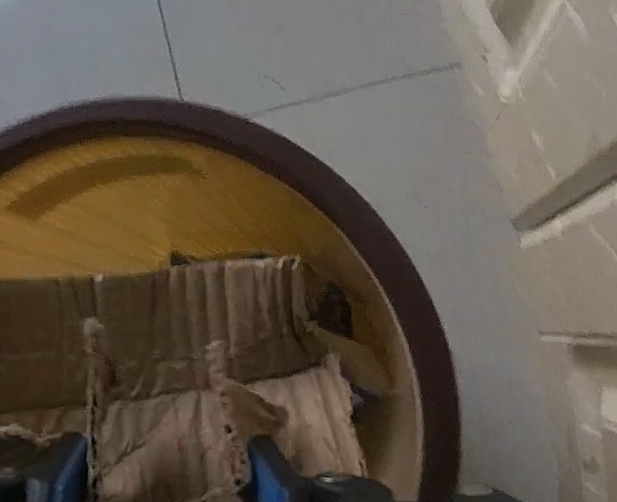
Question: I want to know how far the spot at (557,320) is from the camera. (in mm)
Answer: The camera is 330 millimeters from the spot at (557,320).

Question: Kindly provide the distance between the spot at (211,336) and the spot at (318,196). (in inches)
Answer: The distance is about 2.7 inches.

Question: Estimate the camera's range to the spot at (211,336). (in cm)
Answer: Close to 15.2 centimeters.

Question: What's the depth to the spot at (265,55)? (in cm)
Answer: Approximately 48.5 centimeters.

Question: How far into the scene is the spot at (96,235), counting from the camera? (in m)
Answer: About 0.310 meters from the camera.

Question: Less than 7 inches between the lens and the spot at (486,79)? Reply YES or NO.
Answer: NO

